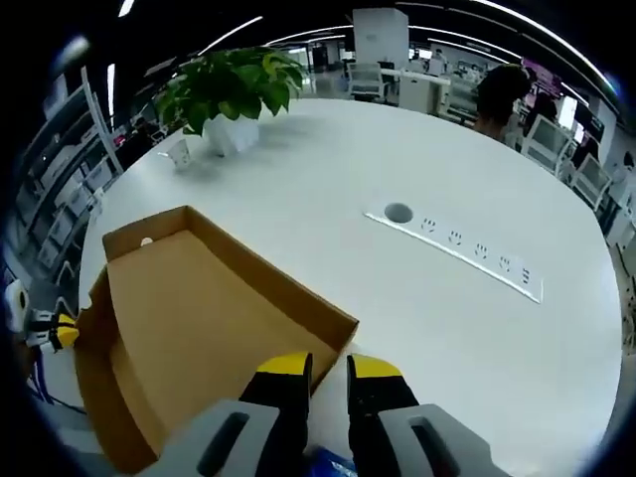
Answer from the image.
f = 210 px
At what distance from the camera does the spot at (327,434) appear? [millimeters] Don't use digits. One hundred thirty-six millimetres.
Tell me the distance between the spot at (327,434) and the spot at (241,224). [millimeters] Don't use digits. Two hundred ninety-five millimetres.
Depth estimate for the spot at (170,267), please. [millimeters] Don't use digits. Two hundred twelve millimetres.
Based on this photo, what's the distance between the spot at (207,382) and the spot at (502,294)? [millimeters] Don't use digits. Three hundred twenty-three millimetres.
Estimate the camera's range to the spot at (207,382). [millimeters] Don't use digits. One hundred twenty-four millimetres.
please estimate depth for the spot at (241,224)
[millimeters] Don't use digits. Three hundred one millimetres.
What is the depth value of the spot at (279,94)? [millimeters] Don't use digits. Three hundred fifty millimetres.
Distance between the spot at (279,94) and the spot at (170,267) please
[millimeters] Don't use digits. Four hundred millimetres.
